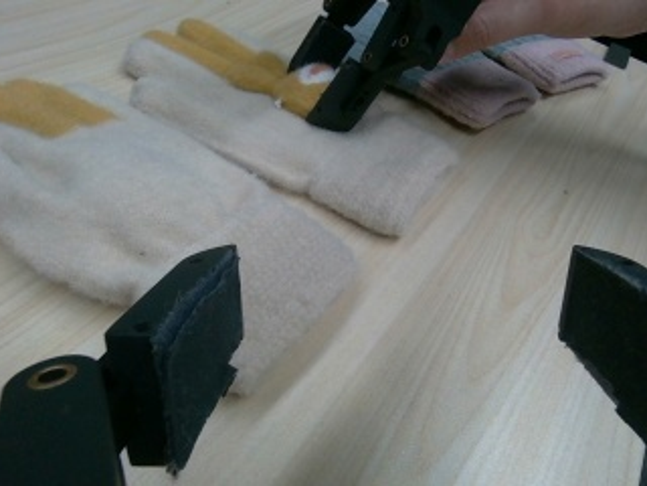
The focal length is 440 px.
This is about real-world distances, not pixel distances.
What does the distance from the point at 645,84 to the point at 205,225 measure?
39.5 centimetres

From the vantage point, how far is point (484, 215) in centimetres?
22.5

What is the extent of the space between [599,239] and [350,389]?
16.4 cm

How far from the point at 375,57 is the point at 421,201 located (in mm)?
71

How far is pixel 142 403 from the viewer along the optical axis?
0.223ft

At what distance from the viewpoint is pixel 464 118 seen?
0.854ft

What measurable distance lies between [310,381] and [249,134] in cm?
13.0

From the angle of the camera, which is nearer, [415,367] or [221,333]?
[221,333]

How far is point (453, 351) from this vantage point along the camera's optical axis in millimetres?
173

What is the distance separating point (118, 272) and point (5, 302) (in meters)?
0.040

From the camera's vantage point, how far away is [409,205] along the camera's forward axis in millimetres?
209

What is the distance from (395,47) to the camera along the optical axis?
194 mm

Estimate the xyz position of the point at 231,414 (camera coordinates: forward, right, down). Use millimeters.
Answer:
(151, -30, 57)

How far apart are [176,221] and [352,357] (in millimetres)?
86

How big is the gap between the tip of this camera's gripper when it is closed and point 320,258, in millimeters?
66

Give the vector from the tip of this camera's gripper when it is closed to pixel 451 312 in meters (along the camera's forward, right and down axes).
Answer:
(0.073, 0.035, 0.022)

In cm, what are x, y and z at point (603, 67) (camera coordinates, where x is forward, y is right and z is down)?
(33.0, 22.4, -14.0)

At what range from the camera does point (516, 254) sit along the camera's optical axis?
0.693ft

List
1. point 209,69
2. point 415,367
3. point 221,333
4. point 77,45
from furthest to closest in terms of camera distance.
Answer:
point 77,45, point 209,69, point 415,367, point 221,333

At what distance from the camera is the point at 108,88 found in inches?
10.06

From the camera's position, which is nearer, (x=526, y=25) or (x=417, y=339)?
(x=417, y=339)

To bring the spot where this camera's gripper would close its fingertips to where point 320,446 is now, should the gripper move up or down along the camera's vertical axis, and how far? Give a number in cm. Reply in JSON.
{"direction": "down", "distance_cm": 6.0}

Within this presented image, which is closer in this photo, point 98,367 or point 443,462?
point 98,367

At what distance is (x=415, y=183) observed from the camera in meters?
0.219

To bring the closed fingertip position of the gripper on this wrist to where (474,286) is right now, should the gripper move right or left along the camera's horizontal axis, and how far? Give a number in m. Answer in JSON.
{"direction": "right", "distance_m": 0.049}

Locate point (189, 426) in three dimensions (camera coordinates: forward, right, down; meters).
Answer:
(0.075, -0.022, 0.031)

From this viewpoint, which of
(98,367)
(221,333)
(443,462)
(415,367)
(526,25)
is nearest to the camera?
(98,367)
